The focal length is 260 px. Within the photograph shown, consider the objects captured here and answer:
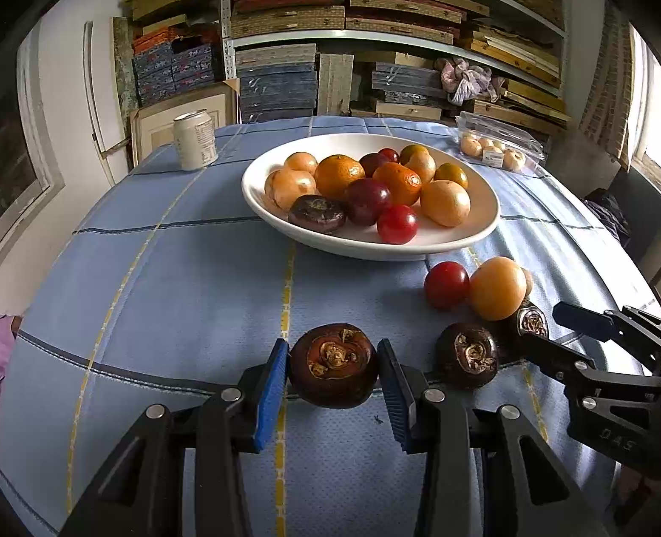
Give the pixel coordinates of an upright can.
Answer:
(195, 137)

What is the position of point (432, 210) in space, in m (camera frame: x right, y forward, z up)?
(0.089, 0.212, 0.051)

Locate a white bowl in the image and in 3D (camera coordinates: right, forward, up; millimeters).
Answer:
(374, 249), at (27, 157, 11)

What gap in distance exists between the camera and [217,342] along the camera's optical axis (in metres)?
0.150

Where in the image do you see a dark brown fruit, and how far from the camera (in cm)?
[333, 373], 10.4 cm

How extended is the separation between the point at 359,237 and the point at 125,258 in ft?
0.758

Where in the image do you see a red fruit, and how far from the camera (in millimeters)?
[446,283], 153 millimeters

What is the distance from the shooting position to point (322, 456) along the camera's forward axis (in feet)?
0.345

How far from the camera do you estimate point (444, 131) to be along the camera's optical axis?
501 millimetres

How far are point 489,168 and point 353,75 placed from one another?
119.4cm

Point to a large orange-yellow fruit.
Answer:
(497, 287)

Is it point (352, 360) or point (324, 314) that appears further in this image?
point (324, 314)

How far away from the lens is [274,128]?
1.580 ft

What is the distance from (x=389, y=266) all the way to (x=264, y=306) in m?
0.097

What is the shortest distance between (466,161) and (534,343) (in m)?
0.368

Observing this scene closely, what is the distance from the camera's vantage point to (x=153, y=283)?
184mm

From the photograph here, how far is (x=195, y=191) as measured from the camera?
0.965 ft

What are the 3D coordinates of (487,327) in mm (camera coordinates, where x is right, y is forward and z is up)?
(108, 153, -40)

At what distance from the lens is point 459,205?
202mm

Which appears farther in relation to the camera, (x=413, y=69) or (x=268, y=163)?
(x=413, y=69)

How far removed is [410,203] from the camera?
0.719 feet
